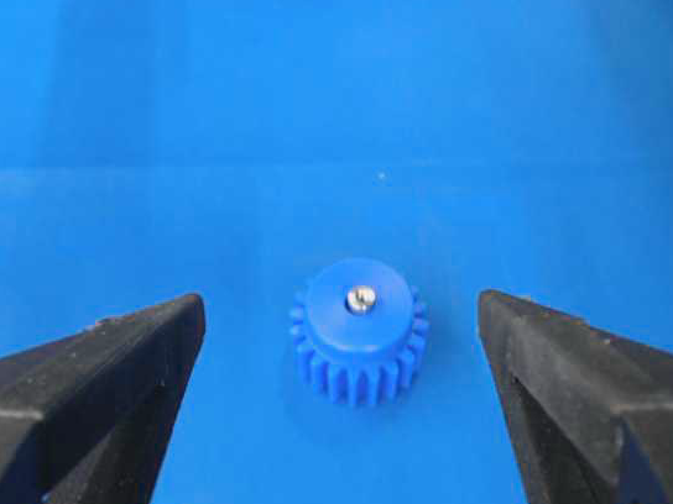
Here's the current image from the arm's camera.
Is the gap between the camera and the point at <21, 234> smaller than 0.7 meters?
Yes.
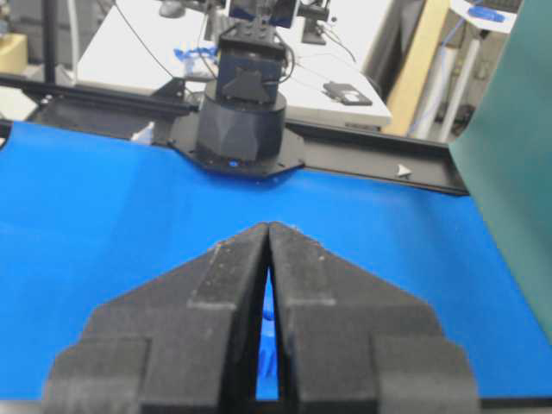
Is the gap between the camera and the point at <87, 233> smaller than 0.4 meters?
No.
